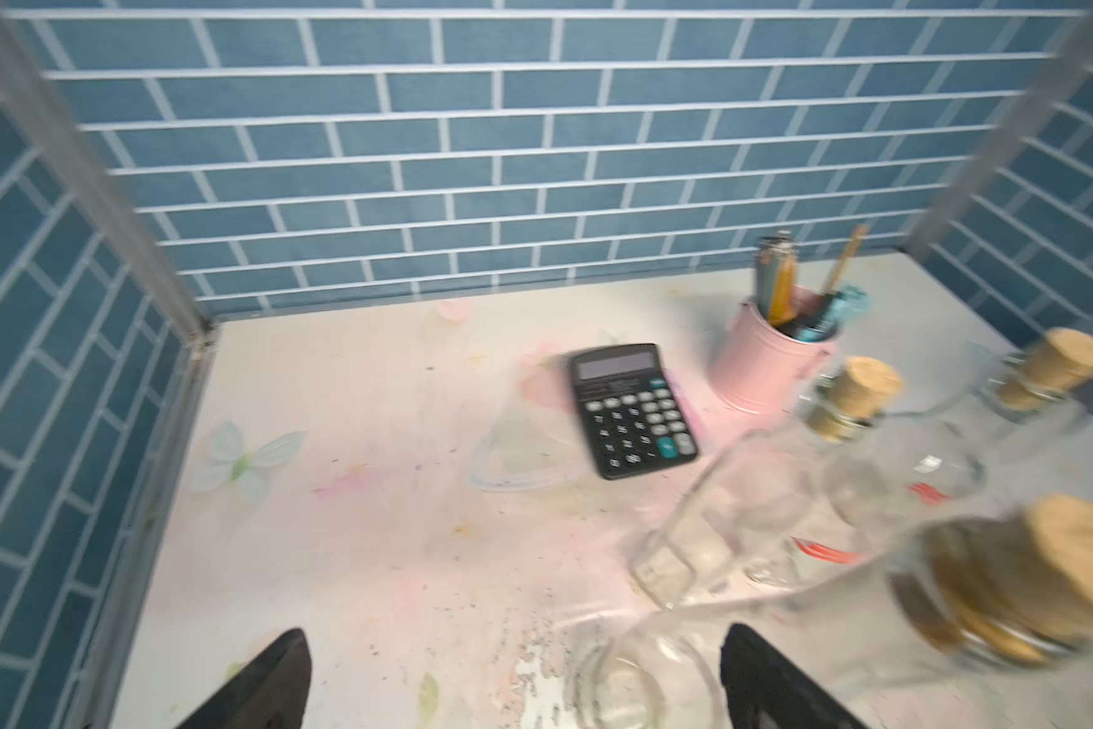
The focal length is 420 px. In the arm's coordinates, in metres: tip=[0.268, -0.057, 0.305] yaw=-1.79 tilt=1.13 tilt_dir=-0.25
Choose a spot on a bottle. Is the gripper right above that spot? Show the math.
Bottle: pixel (758, 488)
Where the gripper would land: (492, 711)
Error right in the image ~ 0.144 m
Error up in the image ~ 0.088 m
Image right, in the arm's axes = (cos(yaw), sin(yaw)) = (cos(-1.79), sin(-1.79)) = (-0.217, -0.976)
Image up, in the arm's axes = (-sin(yaw), cos(yaw)) = (0.976, -0.217)
Move = error right * image right + error up * image up = 0.144 * (-0.217, -0.976) + 0.088 * (0.976, -0.217) = (0.055, -0.160) m
New position = tip + move = (0.268, -0.057) + (0.055, -0.160) = (0.323, -0.217) m
Length of the move = sqrt(0.055**2 + (-0.160)**2) = 0.169 m
Lined up (within 0.02 m)? 0.169 >= 0.02, so no
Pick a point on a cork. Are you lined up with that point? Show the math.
Cork: pixel (869, 382)
Where the gripper would land: (492, 711)
Error right in the image ~ 0.158 m
Error up in the image ~ 0.098 m
Image right, in the arm's axes = (cos(yaw), sin(yaw)) = (cos(-1.79), sin(-1.79)) = (-0.217, -0.976)
Image up, in the arm's axes = (-sin(yaw), cos(yaw)) = (0.976, -0.217)
Move = error right * image right + error up * image up = 0.158 * (-0.217, -0.976) + 0.098 * (0.976, -0.217) = (0.061, -0.175) m
New position = tip + move = (0.268, -0.057) + (0.061, -0.175) = (0.329, -0.232) m
Length of the move = sqrt(0.061**2 + (-0.175)**2) = 0.185 m
Lined up (within 0.02 m)? 0.185 >= 0.02, so no
